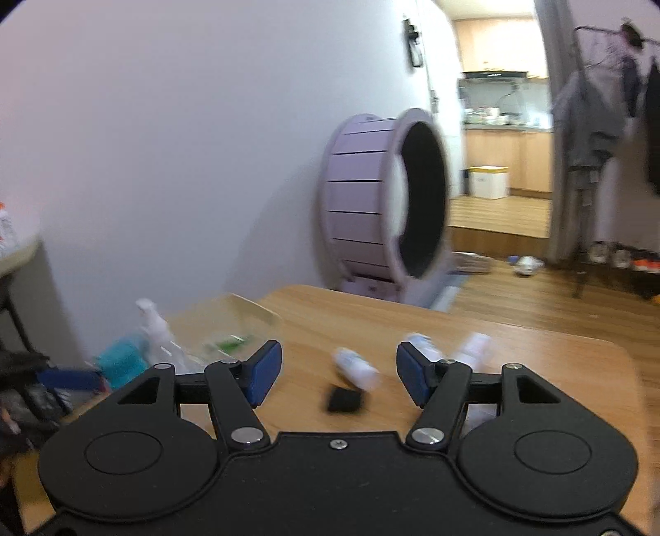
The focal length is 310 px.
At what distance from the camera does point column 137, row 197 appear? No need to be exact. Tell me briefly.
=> Approximately 72 cm.
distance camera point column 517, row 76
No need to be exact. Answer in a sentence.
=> It's 247 cm away.
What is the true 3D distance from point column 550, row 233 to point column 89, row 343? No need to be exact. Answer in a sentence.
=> It comes to 222 cm.
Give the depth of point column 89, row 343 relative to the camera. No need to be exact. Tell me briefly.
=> Around 65 cm.
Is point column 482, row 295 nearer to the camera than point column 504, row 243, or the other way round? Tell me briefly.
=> Point column 482, row 295, it seems.
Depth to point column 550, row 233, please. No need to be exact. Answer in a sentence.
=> That's 154 cm.
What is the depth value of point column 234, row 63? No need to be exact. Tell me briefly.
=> Somewhere near 84 cm.
